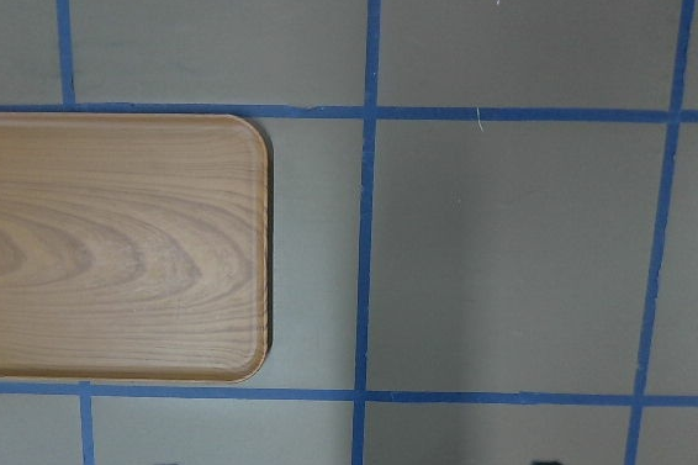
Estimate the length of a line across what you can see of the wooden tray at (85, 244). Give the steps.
Real size ≈ 22.3 cm
Edges: (87, 376), (89, 115)
Apparent size = √((89 − 87)² + (376 − 115)²) = 261 px
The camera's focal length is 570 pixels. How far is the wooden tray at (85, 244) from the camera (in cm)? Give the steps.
Depth = focal length × real size / apparent size = 570 × 22.3 / 261 = 48.7 cm
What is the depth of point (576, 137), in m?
0.46
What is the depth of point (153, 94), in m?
0.46
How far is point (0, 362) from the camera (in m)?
0.50
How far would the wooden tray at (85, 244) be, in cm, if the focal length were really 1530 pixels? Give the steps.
Depth = focal length × real size / apparent size = 1530 × 22.3 / 261 = 130.7 cm
